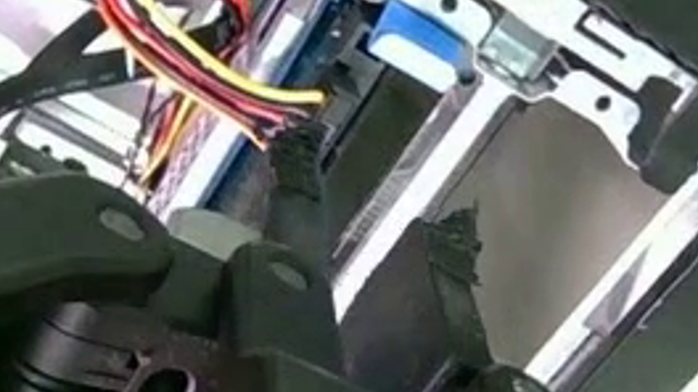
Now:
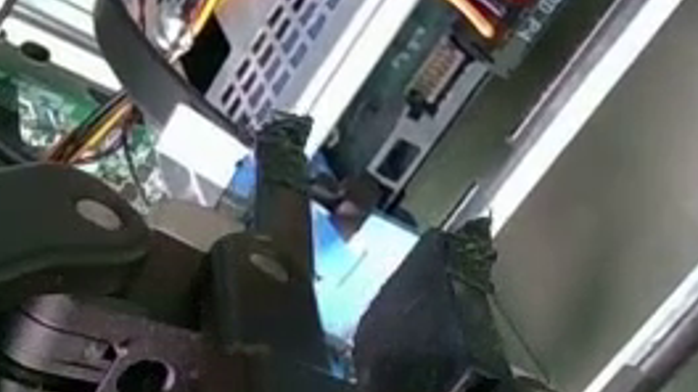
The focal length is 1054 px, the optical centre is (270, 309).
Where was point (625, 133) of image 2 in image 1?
[538, 269]
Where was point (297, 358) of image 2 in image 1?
on the gripper
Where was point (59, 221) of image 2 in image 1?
on the gripper
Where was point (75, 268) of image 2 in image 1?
on the gripper
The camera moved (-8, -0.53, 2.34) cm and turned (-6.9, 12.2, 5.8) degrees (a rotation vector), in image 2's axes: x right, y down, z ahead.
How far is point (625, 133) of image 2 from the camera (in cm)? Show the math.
Match in image 1: (538, 269)
Lens distortion: small
Corrected for the turn = (538, 269) rotated by (6.9, -12.2, -5.8) degrees = (298, 128)
Disparity in x = 298 - 625 = -327 px
Pixels from centre = 298 - 270 = 28 px
Depth = (focal length · move right - pixels from centre · move ahead) / disparity = (1054 · (-8) - 28 · 2.34) / (-327) = (-8432 - 65.52) / (-327) = -8497.52 / (-327) = 26.0 cm
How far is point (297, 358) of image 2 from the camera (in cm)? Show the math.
Match in image 1: it moves with the camera, so can't triangulate
Estimated depth ≈ 10.0 cm
